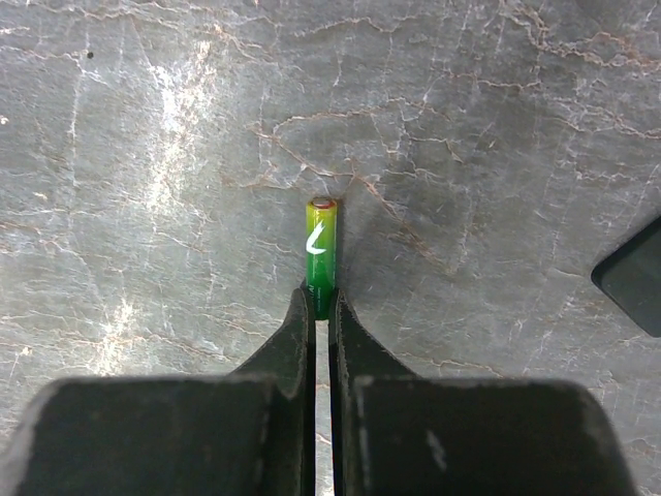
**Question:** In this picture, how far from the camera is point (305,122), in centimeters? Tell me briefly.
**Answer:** Point (305,122) is at a depth of 13 cm.

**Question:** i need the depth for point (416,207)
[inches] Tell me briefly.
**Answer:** Point (416,207) appears at a camera distance of 5 in.

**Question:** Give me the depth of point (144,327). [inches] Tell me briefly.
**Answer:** The camera is separated from point (144,327) by 6 in.

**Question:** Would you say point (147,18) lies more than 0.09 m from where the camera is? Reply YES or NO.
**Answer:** YES

